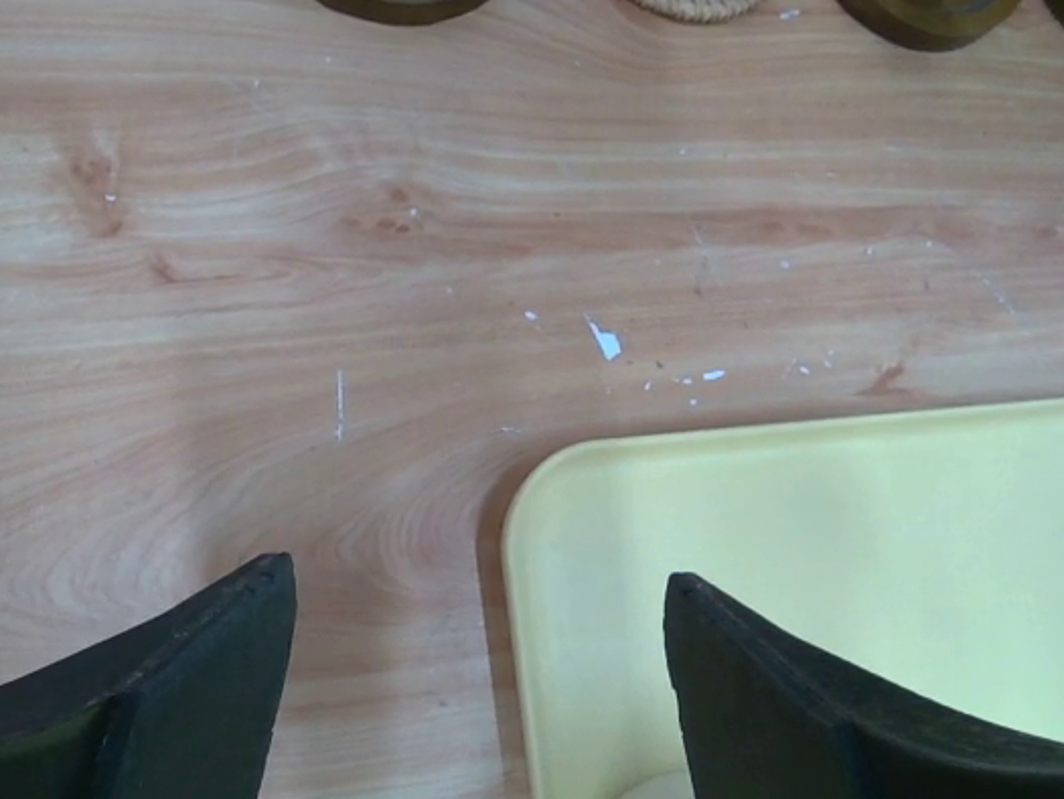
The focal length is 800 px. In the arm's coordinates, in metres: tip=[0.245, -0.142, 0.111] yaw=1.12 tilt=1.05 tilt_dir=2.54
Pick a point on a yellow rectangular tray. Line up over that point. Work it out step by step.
Yellow rectangular tray: pixel (929, 544)
Spot straight below the gripper: (399, 595)
Error right in the image ≈ 0.198 m
Error up in the image ≈ 0.024 m
Image right, in the arm's axes = (cos(yaw), sin(yaw)) = (cos(1.12), sin(1.12)) = (0.436, 0.900)
Image up, in the arm's axes = (-sin(yaw), cos(yaw)) = (-0.900, 0.436)
Move = error right × image right + error up × image up = 0.198 × (0.436, 0.900) + 0.024 × (-0.900, 0.436) = (0.065, 0.189) m
Target = tip + move = (0.245, -0.142) + (0.065, 0.189) = (0.310, 0.047) m
Distance to move = √(0.065² + 0.189²) = 0.200 m
Already lined up (within 0.02 m)? 0.200 ≥ 0.02, so no
